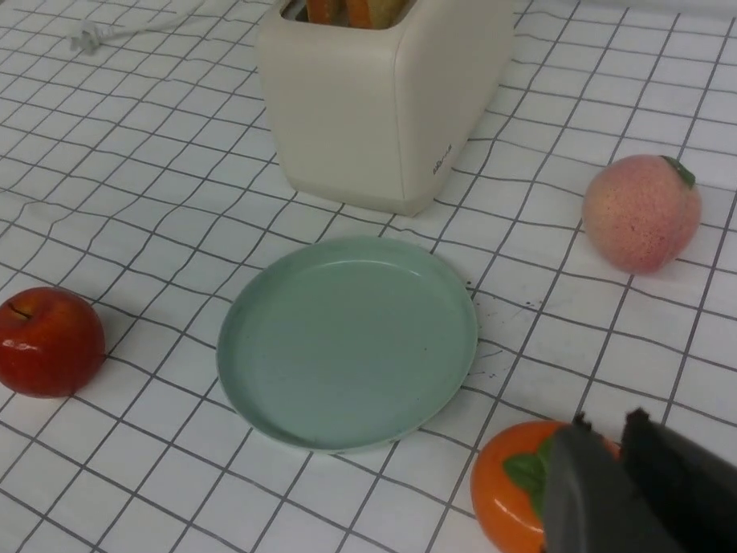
**Question:** What's the distance to the peach from the camera position? Reply in plain English.
**Answer:** Close to 466 millimetres.

**Question:** How far into the scene is the plate, counting from the camera? Reply in plain English.
**Answer:** 525 millimetres, roughly.

**Question:** I'm curious how wide the plate is. Reply in plain English.
**Answer:** 186 millimetres wide.

**Question:** How far off is the plate at (346, 350) from the peach at (642, 199)? Reply in plain English.
**Answer:** Roughly 220 millimetres.

